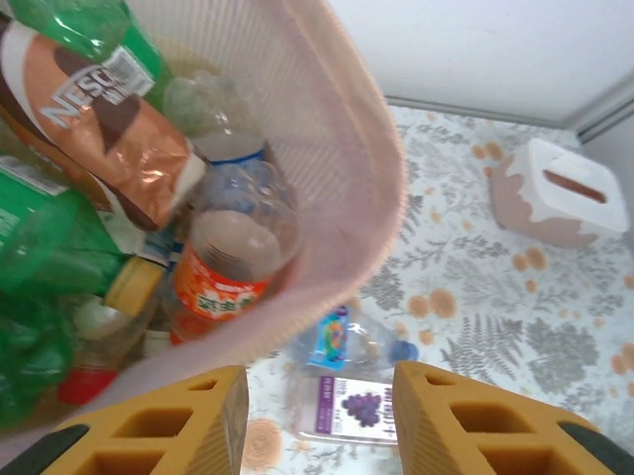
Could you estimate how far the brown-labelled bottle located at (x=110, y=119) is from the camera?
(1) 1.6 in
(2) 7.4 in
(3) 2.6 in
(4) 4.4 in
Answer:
2
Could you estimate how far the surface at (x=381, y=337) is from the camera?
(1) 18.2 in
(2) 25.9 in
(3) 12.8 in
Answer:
1
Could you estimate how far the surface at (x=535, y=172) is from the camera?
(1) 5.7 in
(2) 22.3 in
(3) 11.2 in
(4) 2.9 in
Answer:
2
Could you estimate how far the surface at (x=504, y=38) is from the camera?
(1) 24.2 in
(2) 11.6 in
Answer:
1
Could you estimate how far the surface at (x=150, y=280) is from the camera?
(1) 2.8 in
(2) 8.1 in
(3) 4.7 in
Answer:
2
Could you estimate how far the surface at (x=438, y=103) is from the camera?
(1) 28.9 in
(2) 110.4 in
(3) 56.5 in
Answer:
1
